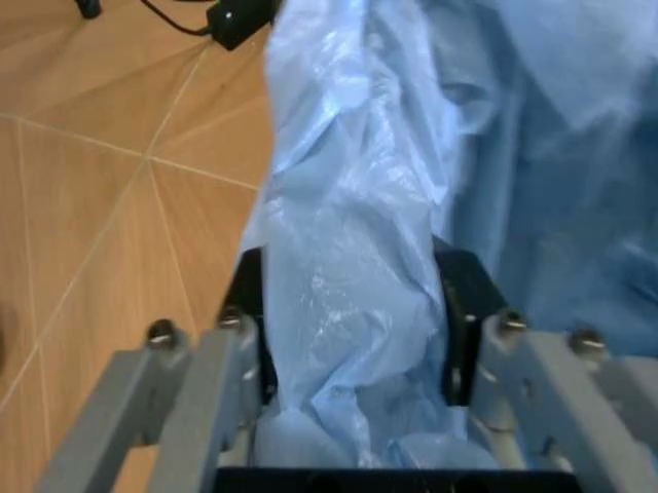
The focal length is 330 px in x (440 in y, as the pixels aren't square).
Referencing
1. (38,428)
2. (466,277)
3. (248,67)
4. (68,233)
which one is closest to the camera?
(466,277)

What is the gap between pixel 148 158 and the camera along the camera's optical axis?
36.7 centimetres

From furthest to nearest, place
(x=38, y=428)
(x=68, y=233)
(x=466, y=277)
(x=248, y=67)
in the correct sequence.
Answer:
1. (x=248, y=67)
2. (x=68, y=233)
3. (x=38, y=428)
4. (x=466, y=277)

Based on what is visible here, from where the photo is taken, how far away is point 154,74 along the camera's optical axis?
0.42m

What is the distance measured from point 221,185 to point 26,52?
325 mm

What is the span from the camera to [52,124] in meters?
0.39

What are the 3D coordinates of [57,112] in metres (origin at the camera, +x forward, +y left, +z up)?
(0.393, 0.324, 0.123)

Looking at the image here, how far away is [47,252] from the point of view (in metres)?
0.33

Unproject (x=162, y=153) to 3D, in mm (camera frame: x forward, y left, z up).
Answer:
(369, 185, 81)

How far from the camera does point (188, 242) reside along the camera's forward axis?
329mm

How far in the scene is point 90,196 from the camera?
0.35m

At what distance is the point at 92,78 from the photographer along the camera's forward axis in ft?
1.36

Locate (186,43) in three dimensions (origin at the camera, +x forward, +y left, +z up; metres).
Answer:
(0.437, 0.187, 0.205)

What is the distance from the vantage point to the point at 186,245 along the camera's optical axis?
0.33 meters

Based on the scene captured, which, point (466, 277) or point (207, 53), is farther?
point (207, 53)

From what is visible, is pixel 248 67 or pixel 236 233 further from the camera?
pixel 248 67

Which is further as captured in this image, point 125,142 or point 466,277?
point 125,142

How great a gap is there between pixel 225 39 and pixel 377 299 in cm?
42.7

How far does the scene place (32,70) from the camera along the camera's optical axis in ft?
1.38

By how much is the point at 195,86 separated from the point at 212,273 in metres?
0.20

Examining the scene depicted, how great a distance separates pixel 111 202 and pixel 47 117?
14.0 cm

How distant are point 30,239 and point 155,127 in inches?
5.89

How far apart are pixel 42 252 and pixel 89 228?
4.5 centimetres
